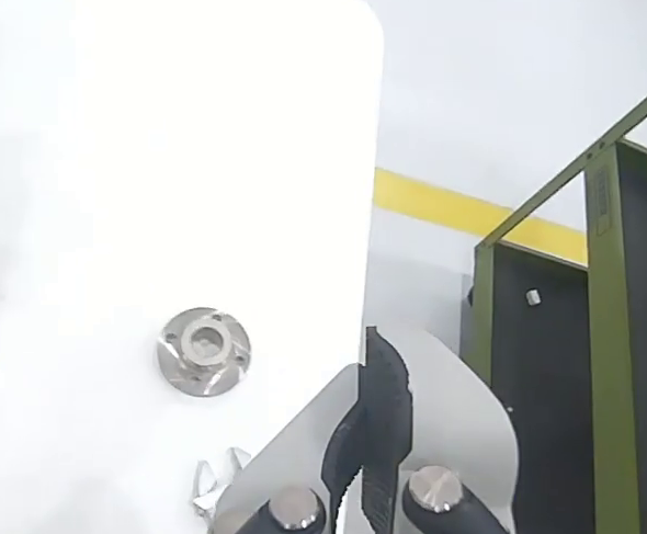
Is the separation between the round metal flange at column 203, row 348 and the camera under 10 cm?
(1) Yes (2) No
2
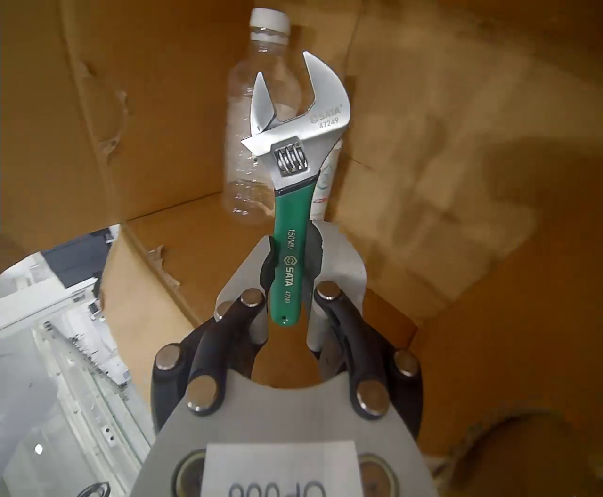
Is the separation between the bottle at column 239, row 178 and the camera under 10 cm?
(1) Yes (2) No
2
